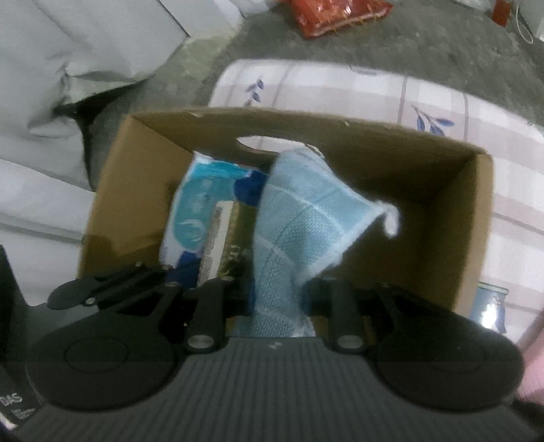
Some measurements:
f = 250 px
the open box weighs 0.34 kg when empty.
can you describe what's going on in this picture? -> a black gripper is holding a piece of soft, folded fabric over an open box. a few other items are inside the box, which sits on a patterned, flowery cover. a shiny packet and some other bits are lying around it.
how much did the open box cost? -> i can't tell what the box cost from a photo.
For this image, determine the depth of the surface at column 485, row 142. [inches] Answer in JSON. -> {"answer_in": 8.1}
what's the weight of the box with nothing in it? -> it weighs 0.34 kg when empty.
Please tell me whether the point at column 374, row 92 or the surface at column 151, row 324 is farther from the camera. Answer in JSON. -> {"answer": "point at column 374, row 92"}
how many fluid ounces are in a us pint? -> there are 16 us fluid ounces in a us pint.
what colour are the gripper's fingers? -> black
